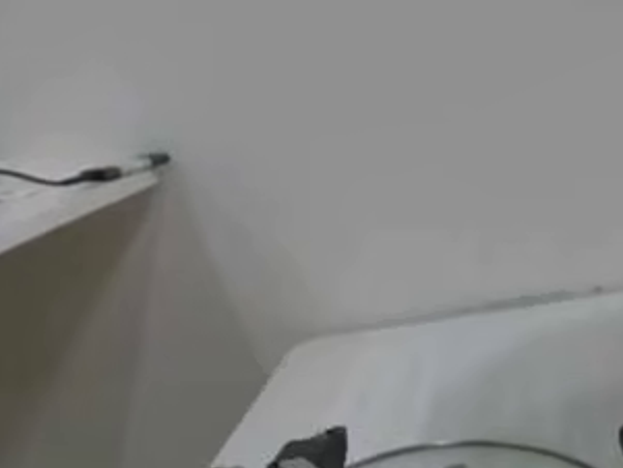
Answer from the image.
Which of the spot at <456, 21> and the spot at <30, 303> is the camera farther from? The more distant is the spot at <30, 303>.
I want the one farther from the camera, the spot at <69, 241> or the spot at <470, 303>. The spot at <69, 241>, by depth.
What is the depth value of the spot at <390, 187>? I'd say 69.2cm.
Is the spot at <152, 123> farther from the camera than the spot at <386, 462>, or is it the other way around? It would be the spot at <152, 123>.
